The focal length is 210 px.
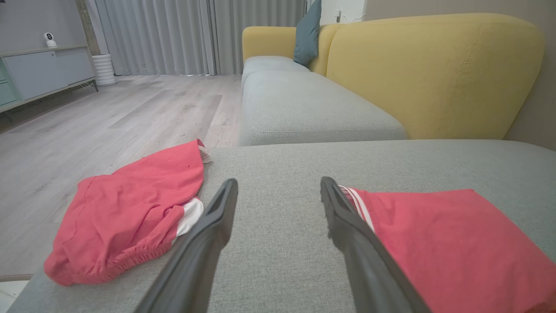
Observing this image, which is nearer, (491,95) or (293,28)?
(491,95)

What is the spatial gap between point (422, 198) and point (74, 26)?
387.5cm

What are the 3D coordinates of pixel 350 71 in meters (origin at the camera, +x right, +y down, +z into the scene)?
(0.411, -0.538, 1.200)

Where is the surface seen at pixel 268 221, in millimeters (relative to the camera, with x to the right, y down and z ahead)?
(-13, 72, 278)

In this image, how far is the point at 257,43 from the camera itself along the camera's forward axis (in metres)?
2.579

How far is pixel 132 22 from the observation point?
3.001 meters

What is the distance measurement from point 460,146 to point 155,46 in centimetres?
400.4

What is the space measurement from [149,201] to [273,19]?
12.296 feet

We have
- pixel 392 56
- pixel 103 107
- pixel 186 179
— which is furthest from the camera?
pixel 103 107

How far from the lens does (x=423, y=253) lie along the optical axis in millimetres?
207

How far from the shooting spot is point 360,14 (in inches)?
65.59

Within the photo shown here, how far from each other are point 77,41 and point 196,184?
11.781 ft

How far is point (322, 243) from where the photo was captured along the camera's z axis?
25.0cm

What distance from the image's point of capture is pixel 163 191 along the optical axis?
30.3 centimetres

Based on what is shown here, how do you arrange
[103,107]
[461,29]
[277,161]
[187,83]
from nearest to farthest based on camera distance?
[277,161], [461,29], [103,107], [187,83]

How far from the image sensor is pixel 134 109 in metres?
1.874

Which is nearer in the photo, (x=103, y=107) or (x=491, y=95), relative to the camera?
(x=491, y=95)

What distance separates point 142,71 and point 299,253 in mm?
4145

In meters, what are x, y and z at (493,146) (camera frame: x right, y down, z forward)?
(0.532, -0.049, 0.501)

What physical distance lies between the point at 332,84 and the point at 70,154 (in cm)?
154.8

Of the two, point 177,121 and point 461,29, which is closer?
point 461,29

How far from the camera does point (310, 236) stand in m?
0.258

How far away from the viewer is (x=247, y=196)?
31.9 cm
